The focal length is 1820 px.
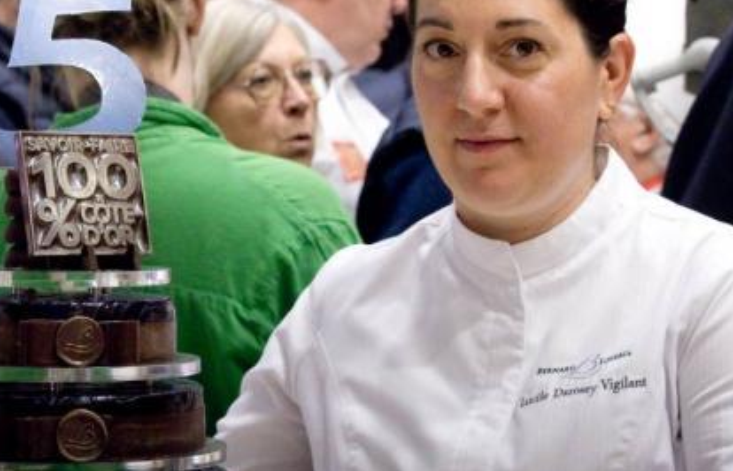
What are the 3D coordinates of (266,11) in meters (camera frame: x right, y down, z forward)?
(-0.21, -0.48, 3.90)

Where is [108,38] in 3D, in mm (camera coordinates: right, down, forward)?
(-350, -269, 2466)

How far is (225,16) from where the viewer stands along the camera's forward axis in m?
3.89

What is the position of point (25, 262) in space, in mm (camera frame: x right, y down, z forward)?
(-327, 26, 1735)

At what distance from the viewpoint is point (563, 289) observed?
199 cm

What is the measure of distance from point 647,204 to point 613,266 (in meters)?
0.10

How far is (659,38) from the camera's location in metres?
3.47

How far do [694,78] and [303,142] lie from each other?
886mm

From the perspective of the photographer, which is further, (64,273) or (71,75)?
(71,75)

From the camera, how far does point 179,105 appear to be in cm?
247

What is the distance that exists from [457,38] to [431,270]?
0.89ft

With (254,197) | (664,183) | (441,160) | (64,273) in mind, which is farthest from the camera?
(664,183)

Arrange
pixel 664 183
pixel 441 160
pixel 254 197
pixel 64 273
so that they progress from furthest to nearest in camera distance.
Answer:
pixel 664 183, pixel 254 197, pixel 441 160, pixel 64 273

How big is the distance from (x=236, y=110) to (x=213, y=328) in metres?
1.49

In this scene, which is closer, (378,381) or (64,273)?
(64,273)

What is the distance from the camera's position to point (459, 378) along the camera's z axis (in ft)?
6.54

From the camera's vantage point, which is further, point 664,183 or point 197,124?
point 664,183

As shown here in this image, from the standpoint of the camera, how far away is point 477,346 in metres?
1.99

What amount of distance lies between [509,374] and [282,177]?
60 cm

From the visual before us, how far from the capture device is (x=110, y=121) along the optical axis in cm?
187

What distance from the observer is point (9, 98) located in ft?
14.9

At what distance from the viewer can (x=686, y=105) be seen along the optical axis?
3.49 meters

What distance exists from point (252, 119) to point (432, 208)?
0.96 metres
